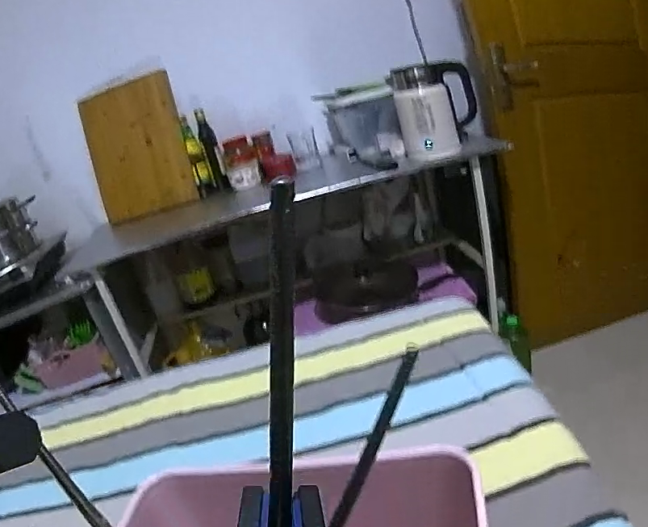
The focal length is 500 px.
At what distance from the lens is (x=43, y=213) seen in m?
1.50

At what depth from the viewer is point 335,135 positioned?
1.59m

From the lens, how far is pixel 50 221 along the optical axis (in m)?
1.52

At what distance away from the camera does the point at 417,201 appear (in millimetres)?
1559

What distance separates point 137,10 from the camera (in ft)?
4.49

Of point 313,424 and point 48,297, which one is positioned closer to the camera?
point 313,424

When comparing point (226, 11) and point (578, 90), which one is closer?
point (578, 90)

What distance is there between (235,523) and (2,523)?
35.0cm

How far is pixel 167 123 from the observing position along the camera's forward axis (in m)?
1.44

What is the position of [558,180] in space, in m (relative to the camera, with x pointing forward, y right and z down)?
(1.383, 0.708, -0.282)

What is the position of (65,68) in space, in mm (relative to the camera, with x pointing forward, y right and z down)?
(1377, -797, -683)

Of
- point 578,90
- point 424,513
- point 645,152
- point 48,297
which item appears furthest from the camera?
point 645,152

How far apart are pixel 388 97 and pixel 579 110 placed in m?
0.59

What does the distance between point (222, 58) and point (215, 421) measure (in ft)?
4.30

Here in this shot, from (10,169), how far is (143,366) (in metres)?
0.86

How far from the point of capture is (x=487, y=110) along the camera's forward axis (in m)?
1.31

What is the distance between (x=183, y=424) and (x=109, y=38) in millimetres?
1391

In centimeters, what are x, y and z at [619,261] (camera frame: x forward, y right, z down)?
(152.9, 103.4, -6.2)

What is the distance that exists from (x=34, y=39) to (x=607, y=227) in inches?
76.98

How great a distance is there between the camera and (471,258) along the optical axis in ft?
4.77

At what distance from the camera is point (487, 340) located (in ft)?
1.58

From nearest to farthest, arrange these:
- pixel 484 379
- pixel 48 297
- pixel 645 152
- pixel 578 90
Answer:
pixel 484 379 → pixel 48 297 → pixel 578 90 → pixel 645 152
